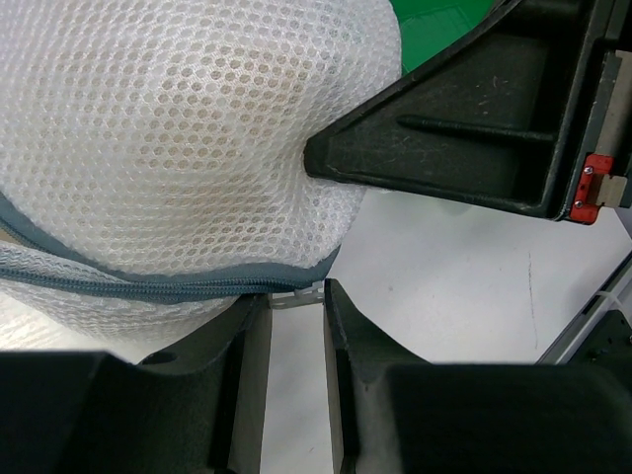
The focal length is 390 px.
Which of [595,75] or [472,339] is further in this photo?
[472,339]

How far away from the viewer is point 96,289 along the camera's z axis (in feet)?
0.381

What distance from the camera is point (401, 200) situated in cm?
35.1

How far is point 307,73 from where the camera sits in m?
0.119

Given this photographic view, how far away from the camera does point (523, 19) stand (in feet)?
0.390

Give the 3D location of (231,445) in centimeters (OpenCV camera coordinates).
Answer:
(-1.7, 4.1, 7.7)

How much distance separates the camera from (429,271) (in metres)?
0.342

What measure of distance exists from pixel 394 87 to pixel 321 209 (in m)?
0.048

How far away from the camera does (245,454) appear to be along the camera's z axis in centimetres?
9.2

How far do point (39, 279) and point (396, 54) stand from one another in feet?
0.447

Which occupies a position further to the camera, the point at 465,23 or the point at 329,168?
the point at 465,23

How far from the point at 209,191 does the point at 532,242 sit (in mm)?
406

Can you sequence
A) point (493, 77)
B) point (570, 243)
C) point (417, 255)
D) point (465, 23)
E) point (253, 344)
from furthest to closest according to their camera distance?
point (465, 23), point (570, 243), point (417, 255), point (493, 77), point (253, 344)

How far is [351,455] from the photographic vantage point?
67 mm

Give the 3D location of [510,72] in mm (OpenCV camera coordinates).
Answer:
(64, -55, 126)

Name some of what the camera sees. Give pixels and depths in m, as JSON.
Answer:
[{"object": "grey zipper", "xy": [148, 284], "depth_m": 0.118}]

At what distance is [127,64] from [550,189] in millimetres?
127

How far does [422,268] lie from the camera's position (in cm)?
33.9
